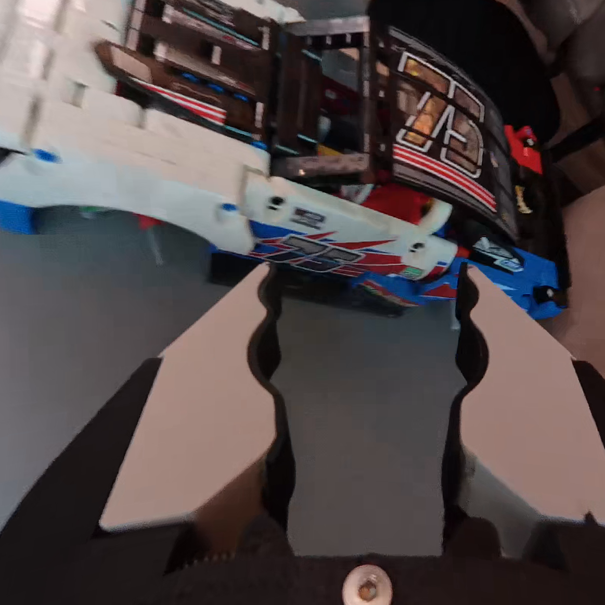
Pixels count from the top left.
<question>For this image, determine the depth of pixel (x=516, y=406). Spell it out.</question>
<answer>Seven centimetres.</answer>
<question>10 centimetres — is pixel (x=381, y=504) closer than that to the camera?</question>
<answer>No.</answer>
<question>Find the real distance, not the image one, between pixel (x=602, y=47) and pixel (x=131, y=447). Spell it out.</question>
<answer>Thirty-five centimetres.</answer>
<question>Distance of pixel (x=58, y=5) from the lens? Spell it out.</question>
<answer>Thirteen centimetres.</answer>
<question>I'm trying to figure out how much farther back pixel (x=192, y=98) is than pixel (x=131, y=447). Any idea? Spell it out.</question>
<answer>Six centimetres.</answer>
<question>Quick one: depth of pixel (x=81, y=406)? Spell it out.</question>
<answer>Fifteen centimetres.</answer>
